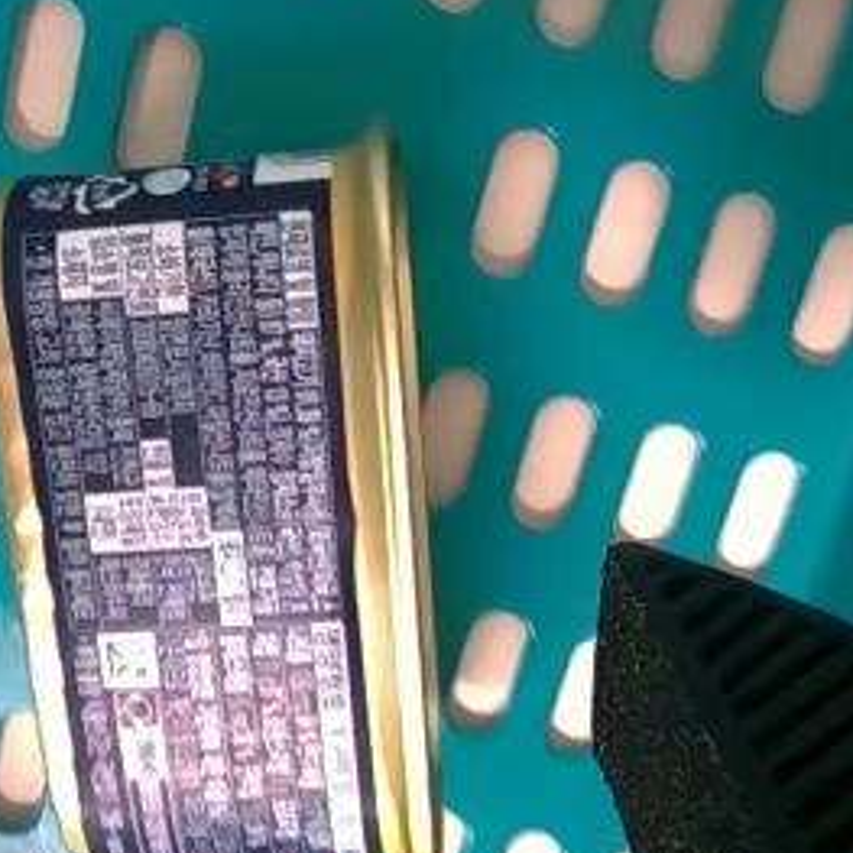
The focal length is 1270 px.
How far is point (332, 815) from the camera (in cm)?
16.4
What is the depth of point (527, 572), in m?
0.212
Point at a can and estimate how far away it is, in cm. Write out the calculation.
Position in the image: (196, 329)
Edge pixels: (6, 535), (424, 504)
Apparent size = sqrt((424 - 6)**2 + (535 - 504)**2) = 419 px
True size ~ 5.1 cm
Distance = focal length * true size / apparent size = 1270 * 5.1 / 419 = 15.5 cm
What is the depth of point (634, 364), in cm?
20.3
